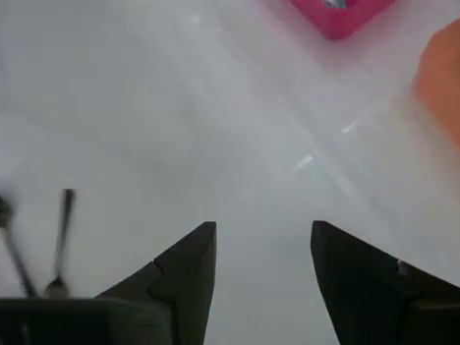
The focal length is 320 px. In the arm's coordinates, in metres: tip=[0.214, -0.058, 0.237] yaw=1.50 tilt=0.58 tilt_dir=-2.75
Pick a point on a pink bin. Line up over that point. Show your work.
Pink bin: at (339, 23)
Going straight down, the gripper lands at: (306, 229)
Offset right in the picture ≈ 0.042 m
Offset up in the picture ≈ 0.212 m
Picture right, in the arm's axes = (cos(yaw), sin(yaw)) = (cos(1.50), sin(1.50)) = (0.071, 0.997)
Picture up, in the arm's axes = (-sin(yaw), cos(yaw)) = (-0.997, 0.071)
Move = offset right × picture right + offset up × picture up = 0.042 × (0.071, 0.997) + 0.212 × (-0.997, 0.071) = (-0.208, 0.057) m
Target = tip + move = (0.214, -0.058) + (-0.208, 0.057) = (0.006, -0.001) m
Length of the move = √((-0.208)² + 0.057²) = 0.216 m
Already lined up (within 0.02 m)? 0.216 ≥ 0.02, so no
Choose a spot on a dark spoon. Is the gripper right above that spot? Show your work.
Dark spoon: at (57, 284)
Going straight down, the gripper lands at: (306, 229)
Offset right in the picture ≈ -0.315 m
Offset up in the picture ≈ -0.072 m
Picture right, in the arm's axes = (cos(yaw), sin(yaw)) = (cos(1.50), sin(1.50)) = (0.071, 0.997)
Picture up, in the arm's axes = (-sin(yaw), cos(yaw)) = (-0.997, 0.071)
Move = offset right × picture right + offset up × picture up = -0.315 × (0.071, 0.997) + (-0.072) × (-0.997, 0.071) = (0.049, -0.319) m
Target = tip + move = (0.214, -0.058) + (0.049, -0.319) = (0.263, -0.377) m
Length of the move = √(0.049² + (-0.319)²) = 0.323 m
Lined up (within 0.02 m)? 0.323 ≥ 0.02, so no
